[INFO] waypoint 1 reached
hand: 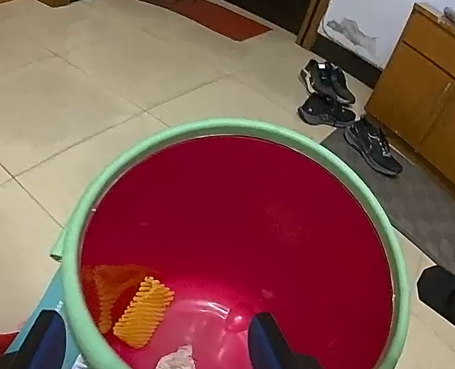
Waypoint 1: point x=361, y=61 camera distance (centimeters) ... 202
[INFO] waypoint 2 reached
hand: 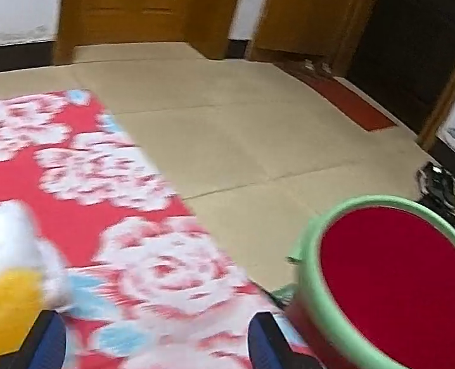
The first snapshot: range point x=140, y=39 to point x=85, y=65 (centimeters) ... 37
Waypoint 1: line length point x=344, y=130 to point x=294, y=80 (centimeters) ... 39
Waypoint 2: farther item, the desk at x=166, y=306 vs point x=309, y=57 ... point x=309, y=57
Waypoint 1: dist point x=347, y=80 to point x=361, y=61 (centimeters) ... 15
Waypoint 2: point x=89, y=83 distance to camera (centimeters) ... 156
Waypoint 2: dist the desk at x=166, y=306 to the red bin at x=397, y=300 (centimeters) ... 40
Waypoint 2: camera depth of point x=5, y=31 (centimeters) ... 136
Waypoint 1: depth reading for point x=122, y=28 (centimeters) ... 168
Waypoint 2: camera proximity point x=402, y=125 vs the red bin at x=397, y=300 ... red bin at x=397, y=300
